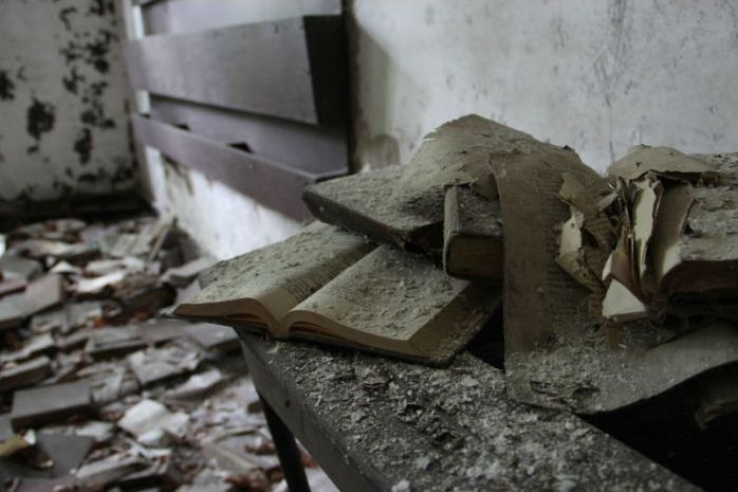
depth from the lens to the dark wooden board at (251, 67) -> approx. 189.1 cm
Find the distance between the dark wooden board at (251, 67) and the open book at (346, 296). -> approx. 120.6 cm
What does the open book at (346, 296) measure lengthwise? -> approx. 27.6 cm
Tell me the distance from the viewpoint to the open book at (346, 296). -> approx. 79.6 cm
